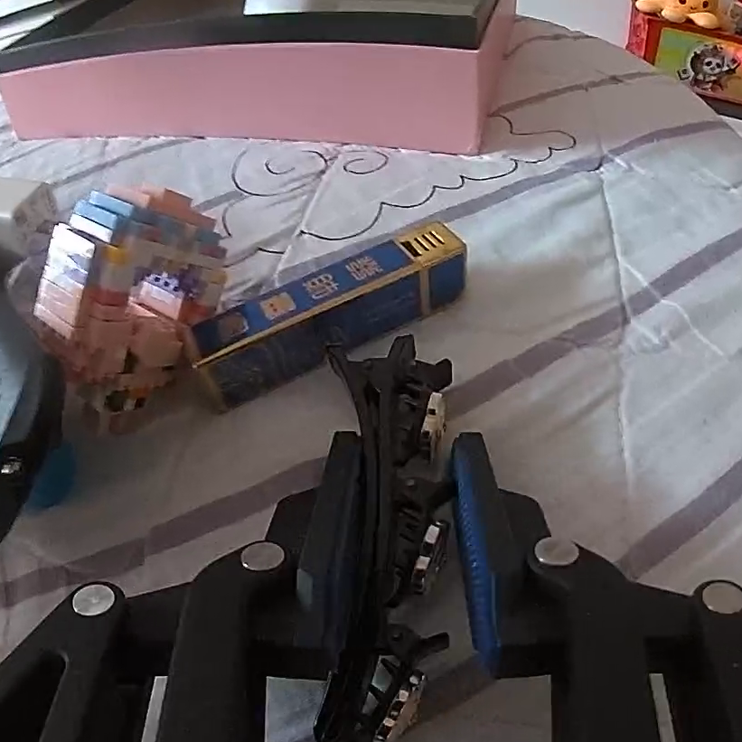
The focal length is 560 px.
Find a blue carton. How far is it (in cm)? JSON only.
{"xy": [324, 317], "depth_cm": 13.9}
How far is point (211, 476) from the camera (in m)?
0.123
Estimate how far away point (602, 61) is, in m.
0.297
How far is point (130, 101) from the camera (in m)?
0.240
